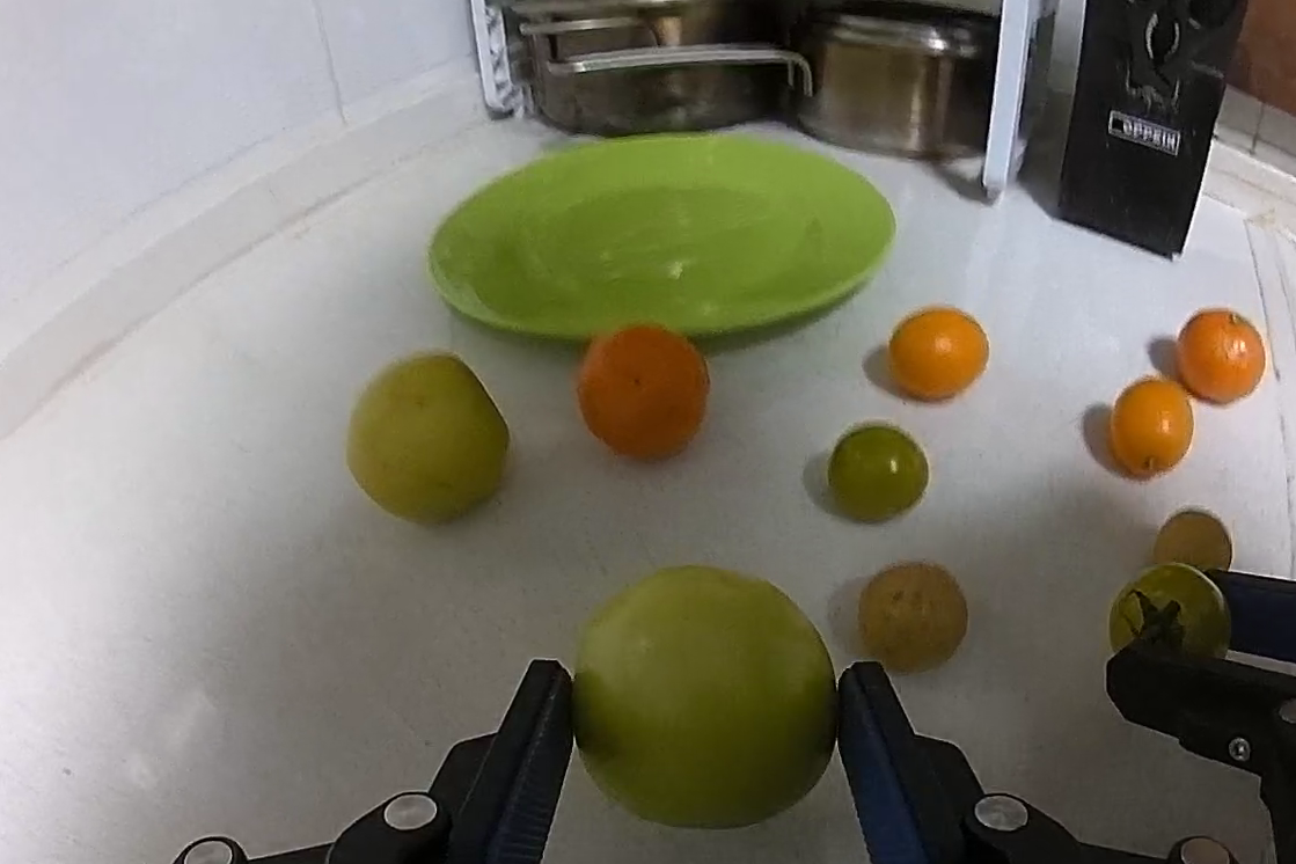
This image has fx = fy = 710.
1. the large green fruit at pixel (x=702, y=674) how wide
44 mm
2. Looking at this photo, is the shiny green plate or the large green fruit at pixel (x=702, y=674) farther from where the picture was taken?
the shiny green plate
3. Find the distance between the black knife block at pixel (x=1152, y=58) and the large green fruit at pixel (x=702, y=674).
388 mm
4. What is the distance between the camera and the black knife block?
270 mm
